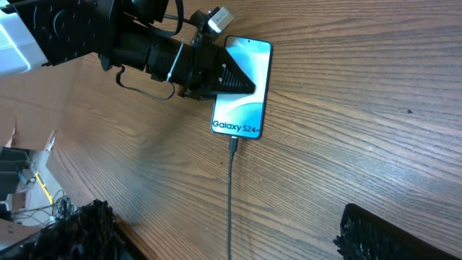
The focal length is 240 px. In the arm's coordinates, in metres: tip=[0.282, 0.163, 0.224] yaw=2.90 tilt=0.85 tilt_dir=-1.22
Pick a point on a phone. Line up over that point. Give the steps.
Phone: at (238, 114)
Going straight down, the gripper lands at: (332, 196)
Error right in the image ~ -0.125 m
Error up in the image ~ 0.122 m
Image right, in the arm's axes = (cos(yaw), sin(yaw)) = (cos(2.90), sin(2.90)) = (-0.971, 0.239)
Image up, in the arm's axes = (-sin(yaw), cos(yaw)) = (-0.239, -0.971)
Move = error right * image right + error up * image up = -0.125 * (-0.971, 0.239) + 0.122 * (-0.239, -0.971) = (0.092, -0.148) m
New position = tip + move = (0.282, 0.163) + (0.092, -0.148) = (0.374, 0.015) m
Length of the move = sqrt(0.092**2 + (-0.148)**2) = 0.174 m
Already lined up (within 0.02 m)? 0.174 >= 0.02, so no
